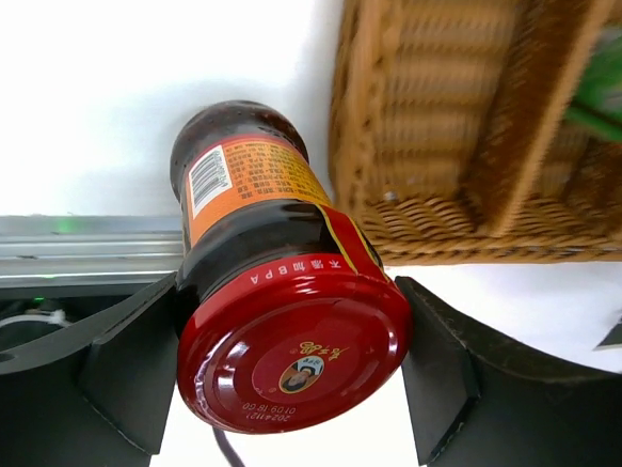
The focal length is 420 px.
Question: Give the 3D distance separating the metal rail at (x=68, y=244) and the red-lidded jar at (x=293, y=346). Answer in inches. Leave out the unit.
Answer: 8.6

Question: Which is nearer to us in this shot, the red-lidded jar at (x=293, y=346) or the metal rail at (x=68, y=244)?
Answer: red-lidded jar

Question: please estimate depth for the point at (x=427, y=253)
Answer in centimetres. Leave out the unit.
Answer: 23.9

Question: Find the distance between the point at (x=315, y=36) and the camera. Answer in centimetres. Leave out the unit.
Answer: 21.9

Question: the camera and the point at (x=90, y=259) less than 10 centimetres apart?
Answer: Nope.

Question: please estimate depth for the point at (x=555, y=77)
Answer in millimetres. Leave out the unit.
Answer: 200

